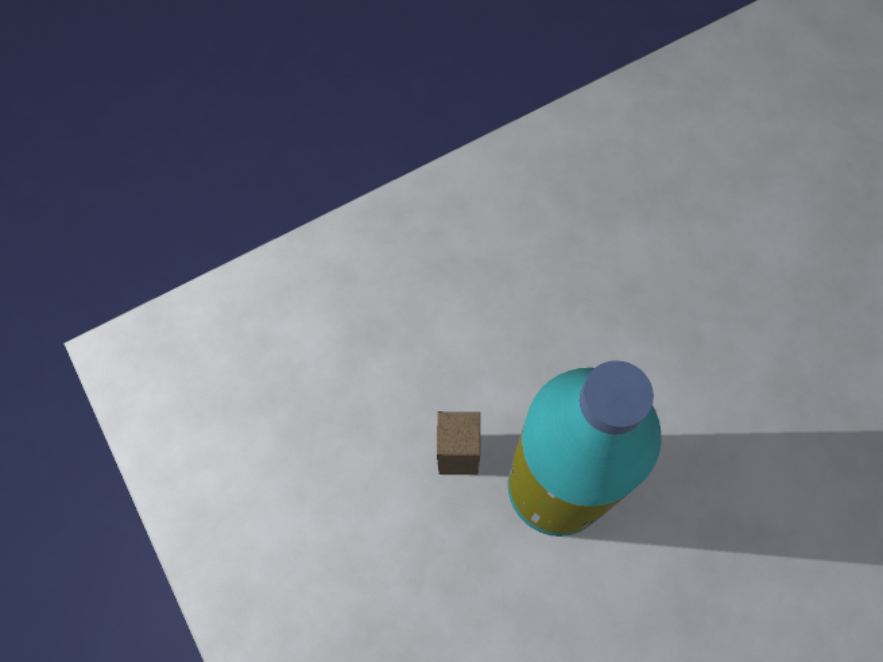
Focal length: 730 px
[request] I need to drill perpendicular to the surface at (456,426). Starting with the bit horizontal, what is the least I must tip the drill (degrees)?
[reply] 90
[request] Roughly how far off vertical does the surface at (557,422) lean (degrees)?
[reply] 28
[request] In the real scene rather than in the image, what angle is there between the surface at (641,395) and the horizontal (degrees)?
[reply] 0
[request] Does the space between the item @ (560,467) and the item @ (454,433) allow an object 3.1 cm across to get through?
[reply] No.
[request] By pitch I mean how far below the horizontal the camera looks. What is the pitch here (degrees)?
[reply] 67
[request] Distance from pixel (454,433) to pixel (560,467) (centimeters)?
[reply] 11.5
